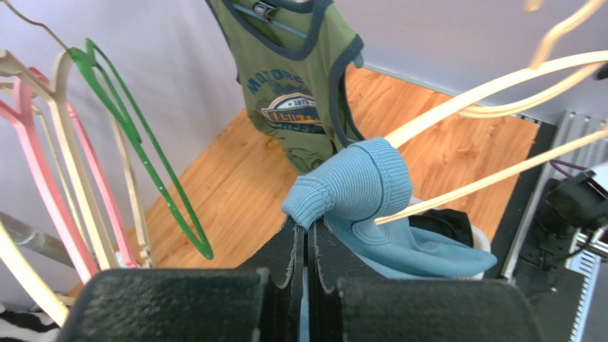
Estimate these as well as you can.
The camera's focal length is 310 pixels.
The point at (x=383, y=123) appears at a camera distance of 80 cm.
The point at (x=224, y=62) appears at a camera distance of 77 cm.
Between the point at (x=175, y=290) and the point at (x=133, y=49), the object deeper in the scene is the point at (x=133, y=49).
